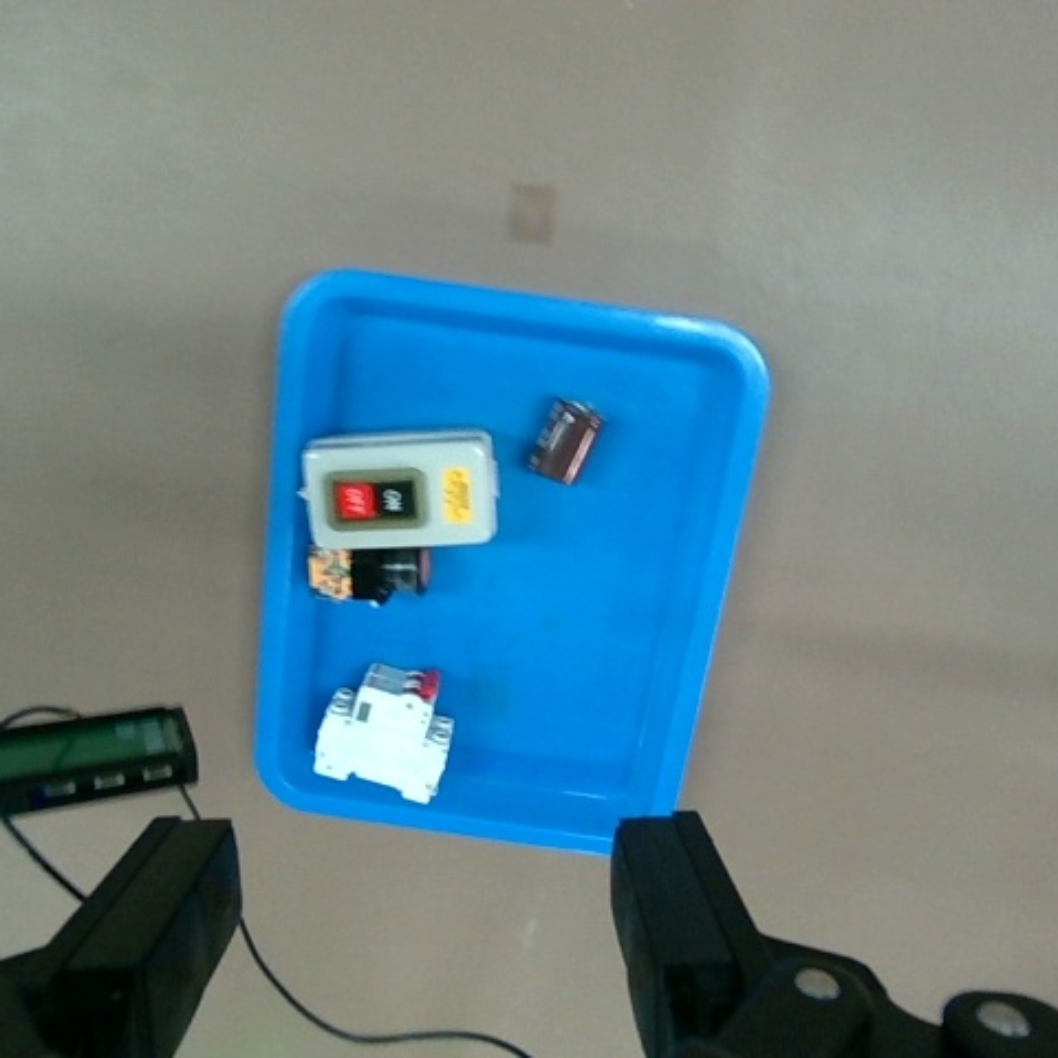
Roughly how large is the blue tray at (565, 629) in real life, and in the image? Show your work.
True span ≈ 32.8 cm
Edge pixels: (459, 831), (534, 297)
Span in pixels = √((534 − 459)² + (831 − 297)²) = 539 px
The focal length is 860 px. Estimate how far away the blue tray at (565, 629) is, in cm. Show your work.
Depth = focal length × true span ÷ span in pixels = 860 × 32.8 ÷ 539 = 52.3 cm
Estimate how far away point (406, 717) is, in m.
0.512
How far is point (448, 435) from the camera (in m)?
0.465
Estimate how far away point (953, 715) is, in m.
0.533
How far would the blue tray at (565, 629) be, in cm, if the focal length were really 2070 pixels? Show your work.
Depth = focal length × true span ÷ span in pixels = 2070 × 32.8 ÷ 539 = 126.0 cm
